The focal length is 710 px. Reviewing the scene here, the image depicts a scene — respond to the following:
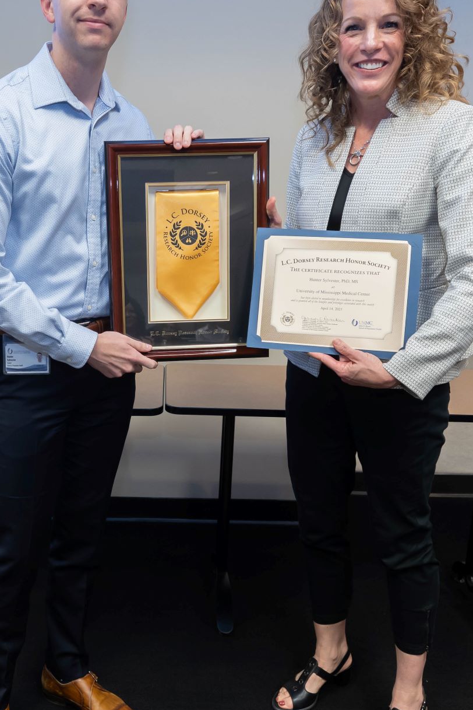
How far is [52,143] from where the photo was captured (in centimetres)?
145

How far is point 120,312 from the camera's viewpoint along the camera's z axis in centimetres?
155

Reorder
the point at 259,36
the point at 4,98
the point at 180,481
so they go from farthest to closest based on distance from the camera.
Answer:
the point at 180,481 > the point at 259,36 > the point at 4,98

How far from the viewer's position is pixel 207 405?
87.6 inches

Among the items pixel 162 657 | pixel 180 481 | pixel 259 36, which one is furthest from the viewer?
pixel 180 481

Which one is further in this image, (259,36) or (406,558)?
(259,36)

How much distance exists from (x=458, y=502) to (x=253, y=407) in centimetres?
144

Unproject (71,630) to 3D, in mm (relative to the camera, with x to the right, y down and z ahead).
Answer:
(-420, 701, 1812)

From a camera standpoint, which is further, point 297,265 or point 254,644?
point 254,644

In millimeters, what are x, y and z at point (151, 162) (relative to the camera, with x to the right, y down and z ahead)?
(-180, -407, 1499)

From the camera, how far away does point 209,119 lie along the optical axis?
2.58 m

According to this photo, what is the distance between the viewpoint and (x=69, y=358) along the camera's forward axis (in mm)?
1458

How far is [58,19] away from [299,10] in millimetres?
1287

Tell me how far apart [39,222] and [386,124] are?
753mm

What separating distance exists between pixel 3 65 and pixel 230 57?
31.3 inches

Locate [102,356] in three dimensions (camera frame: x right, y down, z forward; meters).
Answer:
(-0.28, 0.00, 1.49)

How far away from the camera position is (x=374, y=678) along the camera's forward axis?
2069 millimetres

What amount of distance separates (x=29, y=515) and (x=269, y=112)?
1.69 metres

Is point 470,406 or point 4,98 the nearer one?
point 4,98

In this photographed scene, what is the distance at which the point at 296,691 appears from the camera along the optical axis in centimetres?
194

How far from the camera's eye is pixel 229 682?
80.1 inches

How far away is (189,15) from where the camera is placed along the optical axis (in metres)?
2.47

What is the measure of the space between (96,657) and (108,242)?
127 centimetres
